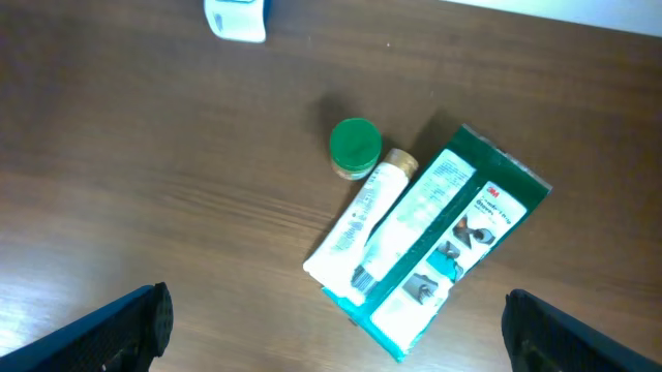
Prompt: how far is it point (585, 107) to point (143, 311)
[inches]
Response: 25.8 inches

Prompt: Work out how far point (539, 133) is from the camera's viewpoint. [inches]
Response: 20.5 inches

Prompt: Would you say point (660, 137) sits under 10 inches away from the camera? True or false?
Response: false

